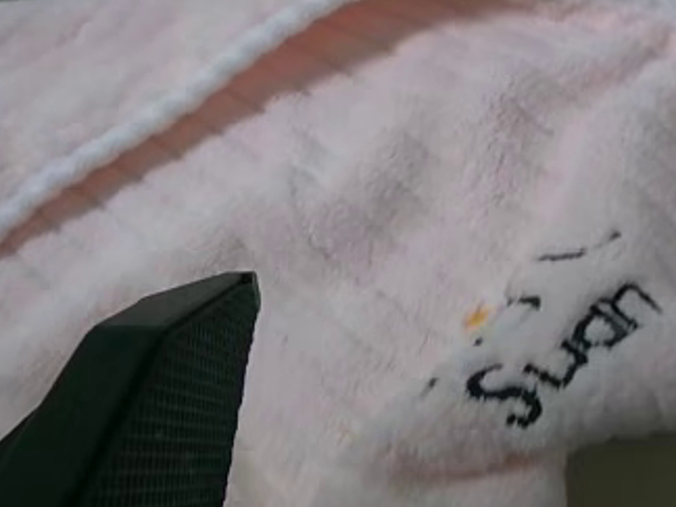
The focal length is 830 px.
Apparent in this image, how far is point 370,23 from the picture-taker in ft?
0.738

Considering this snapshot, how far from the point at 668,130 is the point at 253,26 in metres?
0.117

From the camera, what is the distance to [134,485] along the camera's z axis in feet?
0.229

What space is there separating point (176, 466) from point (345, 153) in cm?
13.9

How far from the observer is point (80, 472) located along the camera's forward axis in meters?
0.064

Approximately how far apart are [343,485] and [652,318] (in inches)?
2.35

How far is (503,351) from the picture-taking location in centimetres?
14.0

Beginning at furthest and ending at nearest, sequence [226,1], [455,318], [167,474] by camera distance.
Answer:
[226,1]
[455,318]
[167,474]

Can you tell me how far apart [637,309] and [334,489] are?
6.0 centimetres

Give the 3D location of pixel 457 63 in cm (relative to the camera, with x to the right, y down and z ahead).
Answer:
(3.1, -4.9, 20.9)

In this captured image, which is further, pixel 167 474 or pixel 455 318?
pixel 455 318

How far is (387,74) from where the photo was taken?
0.713 ft

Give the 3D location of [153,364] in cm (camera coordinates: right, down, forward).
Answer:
(-1.6, 1.0, 7.5)

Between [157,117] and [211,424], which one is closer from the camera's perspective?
[211,424]

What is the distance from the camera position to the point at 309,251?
0.649 feet

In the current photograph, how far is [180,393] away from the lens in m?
0.080

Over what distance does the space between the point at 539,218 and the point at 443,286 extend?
2.6 cm

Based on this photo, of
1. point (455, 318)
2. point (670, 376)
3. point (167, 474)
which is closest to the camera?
point (167, 474)

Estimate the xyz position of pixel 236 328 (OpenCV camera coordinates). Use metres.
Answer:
(-0.011, 0.009, 0.099)

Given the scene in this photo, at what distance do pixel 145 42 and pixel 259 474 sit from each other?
13.9 cm

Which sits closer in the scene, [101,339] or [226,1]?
[101,339]

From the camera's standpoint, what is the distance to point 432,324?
17.8 cm

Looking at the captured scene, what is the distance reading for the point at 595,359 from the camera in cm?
13.3
